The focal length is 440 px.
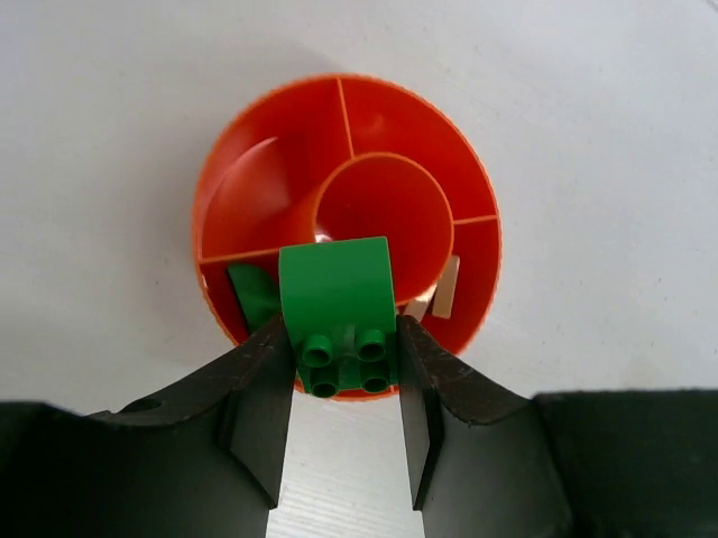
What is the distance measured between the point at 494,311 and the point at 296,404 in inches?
6.40

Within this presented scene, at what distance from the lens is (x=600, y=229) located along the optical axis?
1.237 feet

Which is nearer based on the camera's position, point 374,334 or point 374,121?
point 374,334

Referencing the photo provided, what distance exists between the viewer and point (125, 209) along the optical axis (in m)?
0.249

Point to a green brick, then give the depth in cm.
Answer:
[334, 286], 12.7 cm

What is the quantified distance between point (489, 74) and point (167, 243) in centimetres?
26.9

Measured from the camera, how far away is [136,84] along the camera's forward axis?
0.831 ft

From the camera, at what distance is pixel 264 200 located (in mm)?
257

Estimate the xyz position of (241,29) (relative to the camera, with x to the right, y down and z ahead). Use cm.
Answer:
(-7.6, -15.6, 27.5)

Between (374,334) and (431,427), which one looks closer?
(431,427)

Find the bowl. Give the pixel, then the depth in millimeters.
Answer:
[252, 185], 253 millimeters

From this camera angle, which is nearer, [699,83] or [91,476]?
[91,476]

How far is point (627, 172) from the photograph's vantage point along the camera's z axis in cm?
39.2

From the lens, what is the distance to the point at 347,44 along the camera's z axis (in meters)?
0.300

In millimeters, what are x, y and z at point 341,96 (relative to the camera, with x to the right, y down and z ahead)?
(-9, -80, 196)

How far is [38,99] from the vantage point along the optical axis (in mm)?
236

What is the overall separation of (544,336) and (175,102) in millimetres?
314

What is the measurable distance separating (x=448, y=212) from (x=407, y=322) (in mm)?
72

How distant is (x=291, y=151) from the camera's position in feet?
0.832
